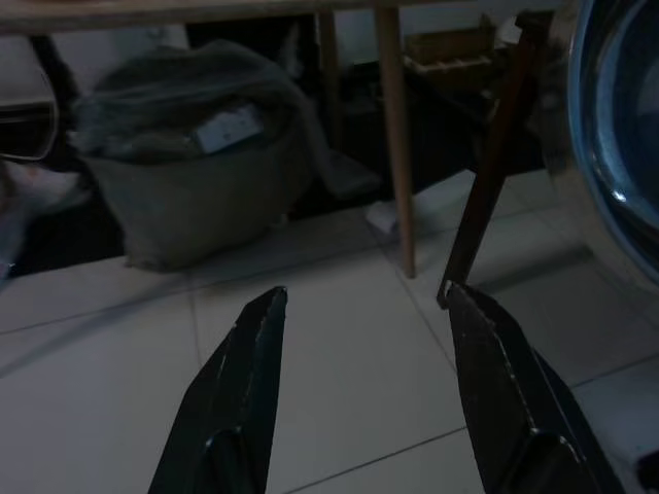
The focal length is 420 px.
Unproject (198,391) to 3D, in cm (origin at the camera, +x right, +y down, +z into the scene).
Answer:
(-2.4, 2.7, 7.6)

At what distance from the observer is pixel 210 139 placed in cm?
87.2

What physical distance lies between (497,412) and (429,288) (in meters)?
1.056

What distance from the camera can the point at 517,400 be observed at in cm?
7.2

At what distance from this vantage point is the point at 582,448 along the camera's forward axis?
2.50 inches

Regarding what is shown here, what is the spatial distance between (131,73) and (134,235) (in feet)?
1.234

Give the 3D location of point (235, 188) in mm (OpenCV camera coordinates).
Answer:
(-212, -124, 939)

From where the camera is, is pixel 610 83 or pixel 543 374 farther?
pixel 610 83

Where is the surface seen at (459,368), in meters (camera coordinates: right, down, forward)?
(0.031, 0.030, 0.099)

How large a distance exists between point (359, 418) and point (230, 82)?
78.7 centimetres

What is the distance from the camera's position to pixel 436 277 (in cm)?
113.3

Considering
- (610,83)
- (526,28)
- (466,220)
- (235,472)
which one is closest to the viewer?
(235,472)

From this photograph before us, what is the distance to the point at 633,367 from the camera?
921 millimetres

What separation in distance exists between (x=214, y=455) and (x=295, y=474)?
2.731 feet

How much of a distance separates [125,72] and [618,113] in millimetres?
1013

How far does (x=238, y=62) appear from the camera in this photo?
0.986 m

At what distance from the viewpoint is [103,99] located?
906mm

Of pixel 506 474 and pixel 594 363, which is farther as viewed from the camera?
pixel 594 363

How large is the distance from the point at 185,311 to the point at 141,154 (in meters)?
0.410

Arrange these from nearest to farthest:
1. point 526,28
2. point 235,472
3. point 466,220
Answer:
point 235,472 → point 526,28 → point 466,220

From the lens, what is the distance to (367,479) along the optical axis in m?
0.784

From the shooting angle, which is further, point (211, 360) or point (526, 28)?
point (526, 28)

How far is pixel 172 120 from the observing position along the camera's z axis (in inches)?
34.58
